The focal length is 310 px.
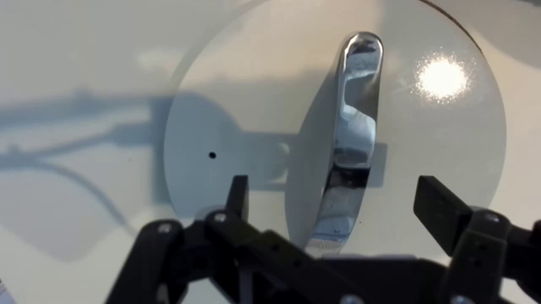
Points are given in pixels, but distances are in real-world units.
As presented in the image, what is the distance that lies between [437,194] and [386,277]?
68 millimetres

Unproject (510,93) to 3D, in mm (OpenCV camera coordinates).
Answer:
(145, -36, 190)

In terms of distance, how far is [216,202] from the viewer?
19.5 centimetres

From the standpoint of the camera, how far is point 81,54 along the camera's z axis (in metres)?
0.181

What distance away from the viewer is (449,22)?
0.547 feet

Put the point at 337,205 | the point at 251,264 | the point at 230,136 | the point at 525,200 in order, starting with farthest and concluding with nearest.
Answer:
the point at 525,200, the point at 230,136, the point at 337,205, the point at 251,264

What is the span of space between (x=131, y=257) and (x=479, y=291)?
0.093m

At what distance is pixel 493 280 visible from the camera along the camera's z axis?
77 millimetres

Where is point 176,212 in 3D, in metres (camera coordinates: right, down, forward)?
(-0.062, 0.039, 0.200)

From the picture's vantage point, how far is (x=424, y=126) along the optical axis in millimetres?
182

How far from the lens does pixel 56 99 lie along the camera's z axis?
0.621 feet

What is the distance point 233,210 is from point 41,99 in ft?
0.497

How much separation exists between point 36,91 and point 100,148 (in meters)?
0.049

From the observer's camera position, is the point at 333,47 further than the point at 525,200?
No

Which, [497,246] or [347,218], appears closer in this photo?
[497,246]

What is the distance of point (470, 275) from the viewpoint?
78 mm

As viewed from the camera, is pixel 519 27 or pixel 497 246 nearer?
pixel 497 246

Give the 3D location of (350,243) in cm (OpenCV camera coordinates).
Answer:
(5.1, 6.0, 20.3)

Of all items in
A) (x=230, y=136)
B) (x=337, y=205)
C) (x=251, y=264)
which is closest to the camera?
(x=251, y=264)

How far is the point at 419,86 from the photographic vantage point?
0.176 metres

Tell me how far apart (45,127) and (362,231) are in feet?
0.693

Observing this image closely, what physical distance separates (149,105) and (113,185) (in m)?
0.061

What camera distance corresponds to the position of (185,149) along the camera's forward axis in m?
0.188
